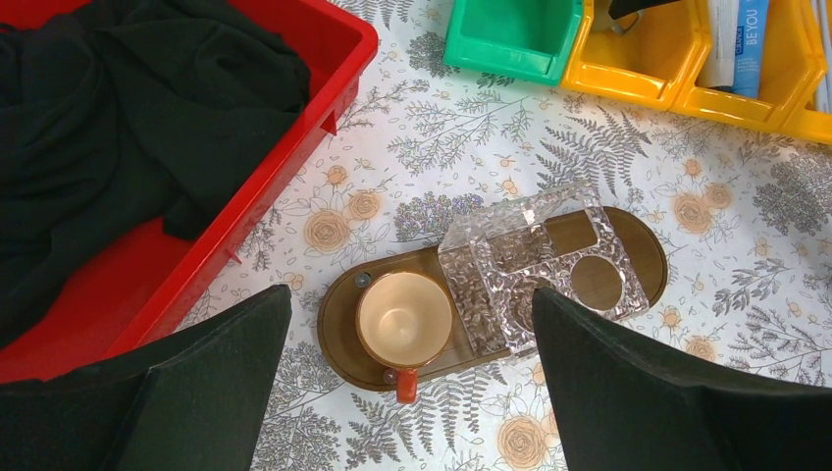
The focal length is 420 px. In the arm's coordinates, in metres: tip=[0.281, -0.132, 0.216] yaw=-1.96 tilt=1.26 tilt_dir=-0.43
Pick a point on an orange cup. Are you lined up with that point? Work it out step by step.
Orange cup: pixel (405, 313)
Where the gripper would land if it went straight down: (390, 345)
Gap right in the picture ≈ 0.010 m
Gap up in the picture ≈ 0.021 m
Picture right, in the arm's axes = (cos(yaw), sin(yaw)) = (cos(-1.96), sin(-1.96)) = (-0.379, -0.925)
Picture up, in the arm's axes = (-sin(yaw), cos(yaw)) = (0.925, -0.379)
Move = gap right × picture right + gap up × picture up = 0.010 × (-0.379, -0.925) + 0.021 × (0.925, -0.379) = (0.016, -0.017) m
New position = tip + move = (0.281, -0.132) + (0.016, -0.017) = (0.297, -0.149) m
Distance to move = √(0.016² + (-0.017)²) = 0.023 m
Lined up (within 0.02 m)? 0.023 ≥ 0.02, so no
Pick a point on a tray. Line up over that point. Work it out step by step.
Tray: pixel (353, 365)
Where the gripper would land if it went straight down: (390, 345)
Gap right in the picture ≈ -0.024 m
Gap up in the picture ≈ -0.008 m
Picture right, in the arm's axes = (cos(yaw), sin(yaw)) = (cos(-1.96), sin(-1.96)) = (-0.379, -0.925)
Picture up, in the arm's axes = (-sin(yaw), cos(yaw)) = (0.925, -0.379)
Move = gap right × picture right + gap up × picture up = -0.024 × (-0.379, -0.925) + (-0.008) × (0.925, -0.379) = (0.002, 0.025) m
New position = tip + move = (0.281, -0.132) + (0.002, 0.025) = (0.283, -0.107) m
Distance to move = √(0.002² + 0.025²) = 0.025 m
Already lined up (within 0.02 m)? 0.025 ≥ 0.02, so no
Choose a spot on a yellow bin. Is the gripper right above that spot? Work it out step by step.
Yellow bin: pixel (610, 73)
Where the gripper would land if it went straight down: (390, 345)
Gap right in the picture ≈ 0.216 m
Gap up in the picture ≈ 0.274 m
Picture right, in the arm's axes = (cos(yaw), sin(yaw)) = (cos(-1.96), sin(-1.96)) = (-0.379, -0.925)
Picture up, in the arm's axes = (-sin(yaw), cos(yaw)) = (0.925, -0.379)
Move = gap right × picture right + gap up × picture up = 0.216 × (-0.379, -0.925) + 0.274 × (0.925, -0.379) = (0.172, -0.304) m
New position = tip + move = (0.281, -0.132) + (0.172, -0.304) = (0.453, -0.436) m
Distance to move = √(0.172² + (-0.304)²) = 0.349 m
Lined up (within 0.02 m)? 0.349 ≥ 0.02, so no
